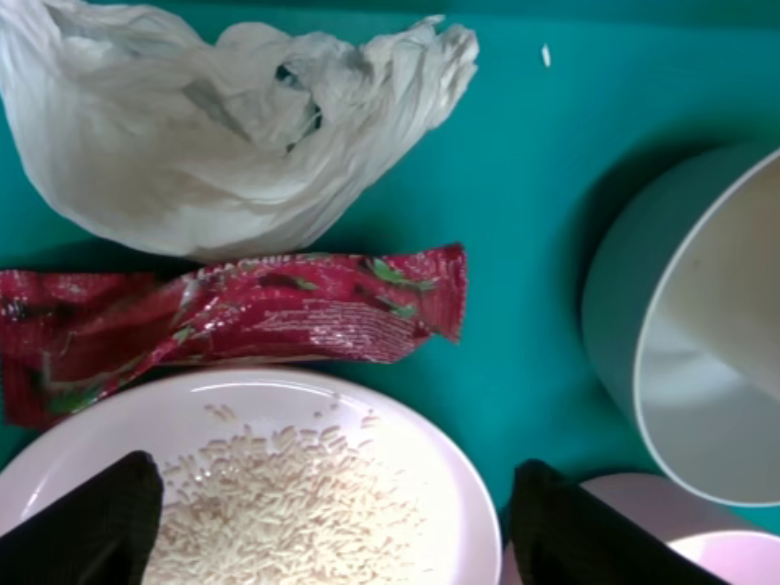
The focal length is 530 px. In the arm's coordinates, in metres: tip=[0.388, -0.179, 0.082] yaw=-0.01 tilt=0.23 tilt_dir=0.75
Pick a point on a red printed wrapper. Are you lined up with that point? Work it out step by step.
Red printed wrapper: at (298, 307)
Where the gripper would land: (298, 341)
Gap right in the picture ≈ 0.000 m
Gap up in the picture ≈ 0.011 m
Picture right, in the arm's axes = (cos(yaw), sin(yaw)) = (cos(-0.01), sin(-0.01)) = (1.000, -0.010)
Picture up, in the arm's axes = (-sin(yaw), cos(yaw)) = (0.010, 1.000)
Move = gap right × picture right + gap up × picture up = 0.000 × (1.000, -0.010) + 0.011 × (0.010, 1.000) = (0.000, 0.011) m
New position = tip + move = (0.388, -0.179) + (0.000, 0.011) = (0.388, -0.168) m
Distance to move = √(0.000² + 0.011²) = 0.011 m
Lined up (within 0.02 m)? 0.011 < 0.02, so yes
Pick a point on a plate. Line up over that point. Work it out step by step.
Plate: at (153, 420)
Where the gripper would land: (298, 341)
Gap right in the picture ≈ -0.046 m
Gap up in the picture ≈ -0.028 m
Picture right, in the arm's axes = (cos(yaw), sin(yaw)) = (cos(-0.01), sin(-0.01)) = (1.000, -0.010)
Picture up, in the arm's axes = (-sin(yaw), cos(yaw)) = (0.010, 1.000)
Move = gap right × picture right + gap up × picture up = -0.046 × (1.000, -0.010) + (-0.028) × (0.010, 1.000) = (-0.046, -0.028) m
New position = tip + move = (0.388, -0.179) + (-0.046, -0.028) = (0.342, -0.207) m
Distance to move = √((-0.046)² + (-0.028)²) = 0.054 m
Lined up before the move (within 0.02 m)? 0.054 ≥ 0.02, so no
